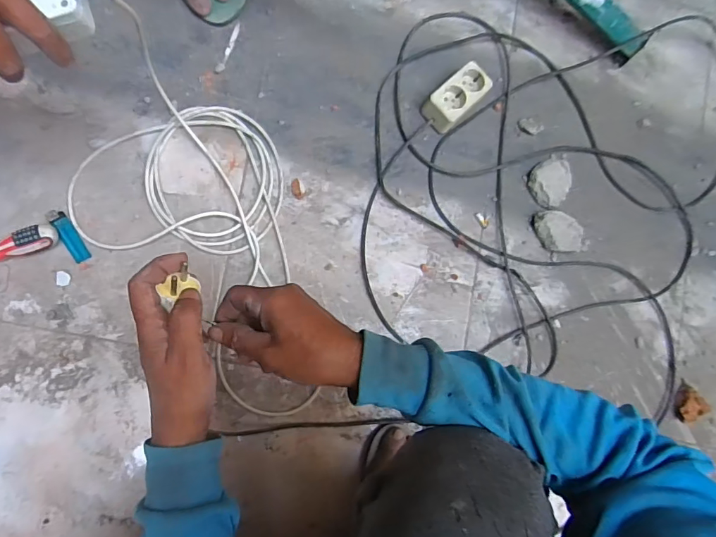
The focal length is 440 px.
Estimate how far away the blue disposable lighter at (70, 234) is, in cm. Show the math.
Endpoints: (53, 212), (85, 262)
Physical span ~ 8.2 cm
Span in the image = sqrt((85 - 53)**2 + (262 - 212)**2) = 59 px
Depth = focal length * physical span / span in the image = 440 * 8.2 / 59 = 61.2 cm
